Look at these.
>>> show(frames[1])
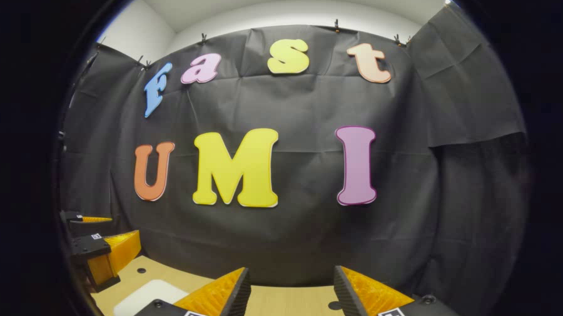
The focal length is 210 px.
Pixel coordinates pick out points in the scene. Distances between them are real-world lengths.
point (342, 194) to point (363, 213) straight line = 12.8 cm
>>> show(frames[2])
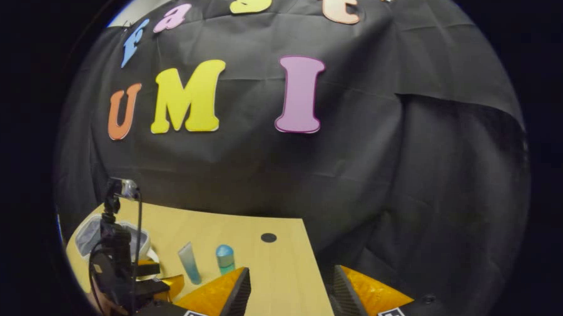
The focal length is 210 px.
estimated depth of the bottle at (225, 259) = 39.2 cm
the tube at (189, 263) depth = 40.1 cm
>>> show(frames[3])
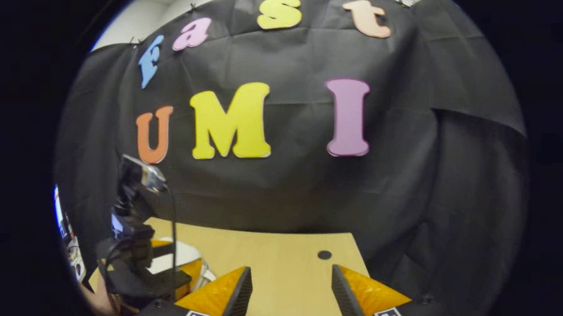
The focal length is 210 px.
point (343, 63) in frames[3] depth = 72.7 cm
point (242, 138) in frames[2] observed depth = 77.7 cm
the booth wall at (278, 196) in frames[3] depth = 83.9 cm
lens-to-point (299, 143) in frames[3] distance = 78.9 cm
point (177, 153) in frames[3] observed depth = 87.6 cm
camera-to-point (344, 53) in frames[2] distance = 73.3 cm
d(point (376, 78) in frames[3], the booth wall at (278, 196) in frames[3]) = 69.7 cm
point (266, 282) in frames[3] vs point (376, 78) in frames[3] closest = point (266, 282) in frames[3]
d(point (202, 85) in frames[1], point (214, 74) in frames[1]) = 8.8 cm
